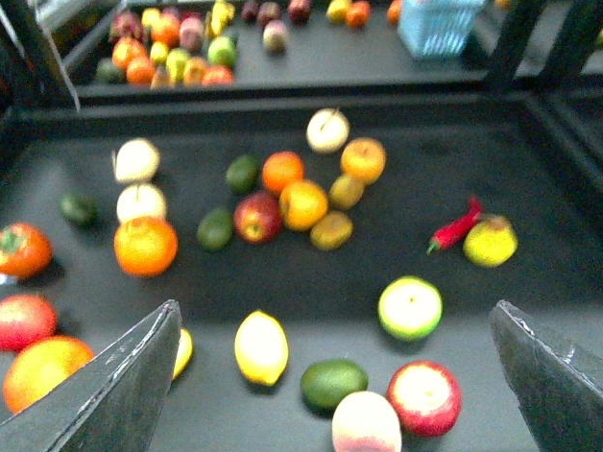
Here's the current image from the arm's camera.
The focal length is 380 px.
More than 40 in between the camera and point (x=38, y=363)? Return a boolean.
false

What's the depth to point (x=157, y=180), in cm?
80.2 cm

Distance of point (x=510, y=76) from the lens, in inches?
34.4 in

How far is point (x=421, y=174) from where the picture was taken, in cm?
79.3 cm

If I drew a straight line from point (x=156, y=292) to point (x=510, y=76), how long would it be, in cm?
88.4 cm

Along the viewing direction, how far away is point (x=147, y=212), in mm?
656 mm

